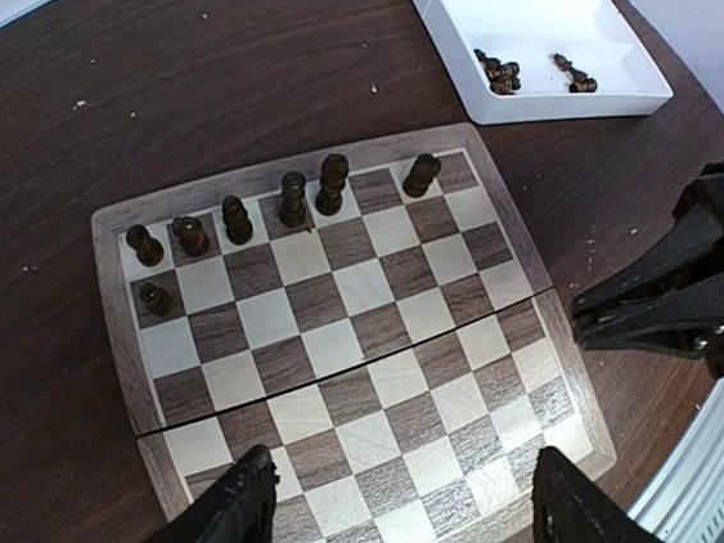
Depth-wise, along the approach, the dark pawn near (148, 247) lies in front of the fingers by 13.3 cm.
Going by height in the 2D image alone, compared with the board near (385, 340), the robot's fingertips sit lower.
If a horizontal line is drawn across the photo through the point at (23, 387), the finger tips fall below it.
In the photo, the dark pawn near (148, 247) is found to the left of the gripper.
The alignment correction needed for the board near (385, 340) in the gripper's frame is 1.3 cm to the left and 6.9 cm down.
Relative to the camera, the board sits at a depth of 25.4 cm.
